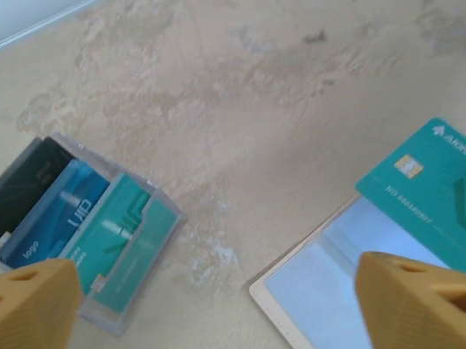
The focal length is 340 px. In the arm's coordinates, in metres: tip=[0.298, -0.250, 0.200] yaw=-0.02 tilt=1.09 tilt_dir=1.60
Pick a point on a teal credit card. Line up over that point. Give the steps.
Teal credit card: pixel (433, 185)
Spot straight below the gripper: (232, 344)
Offset right in the image ~ 0.102 m
Offset up in the image ~ 0.054 m
Image right, in the arm's axes = (cos(yaw), sin(yaw)) = (cos(-0.02), sin(-0.02)) = (1.000, -0.020)
Image up, in the arm's axes = (-sin(yaw), cos(yaw)) = (0.020, 1.000)
Move = offset right * image right + offset up * image up = 0.102 * (1.000, -0.020) + 0.054 * (0.020, 1.000) = (0.103, 0.052) m
Goal = tip + move = (0.298, -0.250) + (0.103, 0.052) = (0.401, -0.198) m
Length of the move = sqrt(0.103**2 + 0.052**2) = 0.115 m
Lined up before the move (within 0.02 m)? 0.115 >= 0.02, so no
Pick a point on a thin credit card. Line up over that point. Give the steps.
Thin credit card: pixel (40, 238)
Spot straight below the gripper: (232, 344)
Offset right in the image ~ -0.133 m
Offset up in the image ~ 0.059 m
Image right, in the arm's axes = (cos(yaw), sin(yaw)) = (cos(-0.02), sin(-0.02)) = (1.000, -0.020)
Image up, in the arm's axes = (-sin(yaw), cos(yaw)) = (0.020, 1.000)
Move = offset right * image right + offset up * image up = -0.133 * (1.000, -0.020) + 0.059 * (0.020, 1.000) = (-0.132, 0.062) m
Goal = tip + move = (0.298, -0.250) + (-0.132, 0.062) = (0.166, -0.188) m
Length of the move = sqrt((-0.132)**2 + 0.062**2) = 0.146 m
Lined up before the move (within 0.02 m)? 0.146 >= 0.02, so no
